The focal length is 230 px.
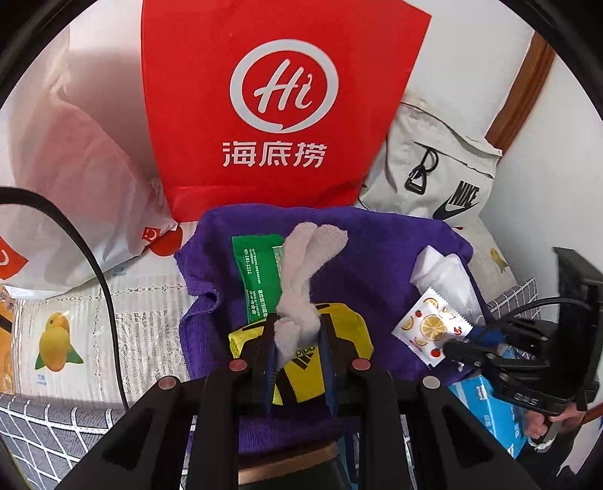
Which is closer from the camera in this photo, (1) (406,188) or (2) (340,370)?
(2) (340,370)

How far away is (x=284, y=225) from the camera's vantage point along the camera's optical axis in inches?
9.52

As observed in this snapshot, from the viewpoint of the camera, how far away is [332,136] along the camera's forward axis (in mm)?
190

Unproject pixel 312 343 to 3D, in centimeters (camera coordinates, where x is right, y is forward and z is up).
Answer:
(0.8, 11.3, -4.1)

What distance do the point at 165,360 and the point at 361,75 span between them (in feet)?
0.963

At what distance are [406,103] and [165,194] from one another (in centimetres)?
29.5

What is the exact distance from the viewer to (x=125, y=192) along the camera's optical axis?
0.544 ft

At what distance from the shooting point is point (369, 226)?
0.268 meters

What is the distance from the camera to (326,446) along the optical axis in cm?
10.8

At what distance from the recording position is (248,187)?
8.75 inches

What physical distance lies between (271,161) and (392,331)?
0.680 ft

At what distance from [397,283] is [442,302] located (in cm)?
6.2

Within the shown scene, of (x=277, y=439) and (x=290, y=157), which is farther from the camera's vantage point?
(x=290, y=157)

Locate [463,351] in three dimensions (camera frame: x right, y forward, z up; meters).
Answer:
(0.148, 0.156, -0.079)

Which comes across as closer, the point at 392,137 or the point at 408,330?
the point at 408,330

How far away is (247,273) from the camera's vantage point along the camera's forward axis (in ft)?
0.709

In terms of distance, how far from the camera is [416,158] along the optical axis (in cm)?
24.6

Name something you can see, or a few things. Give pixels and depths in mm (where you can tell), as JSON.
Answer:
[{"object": "yellow pouch", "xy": [299, 380], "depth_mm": 157}, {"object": "knotted white socks", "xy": [302, 294]}]
